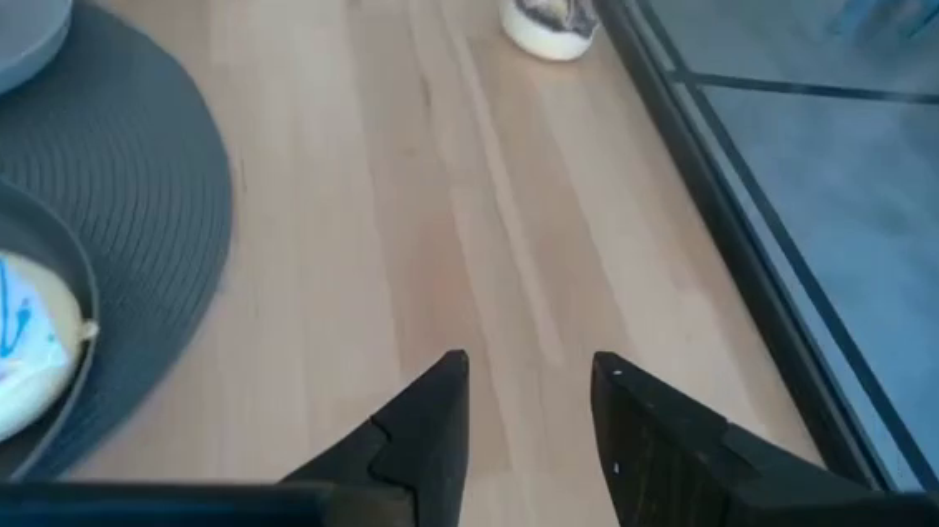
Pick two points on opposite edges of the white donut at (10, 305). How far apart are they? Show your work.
Physical size ≈ 6.8 cm
Edge pixels: (19, 257), (19, 430)
Apparent size = 430 − 257 = 173 px
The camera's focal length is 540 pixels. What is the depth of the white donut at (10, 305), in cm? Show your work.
Distance = focal length × physical size ÷ apparent size = 540 × 6.8 ÷ 173 = 21.2 cm
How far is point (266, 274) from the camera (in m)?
0.280
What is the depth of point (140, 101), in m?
0.313
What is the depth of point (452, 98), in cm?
39.1
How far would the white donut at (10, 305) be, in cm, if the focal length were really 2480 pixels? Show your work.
Distance = focal length × physical size ÷ apparent size = 2480 × 6.8 ÷ 173 = 97.5 cm
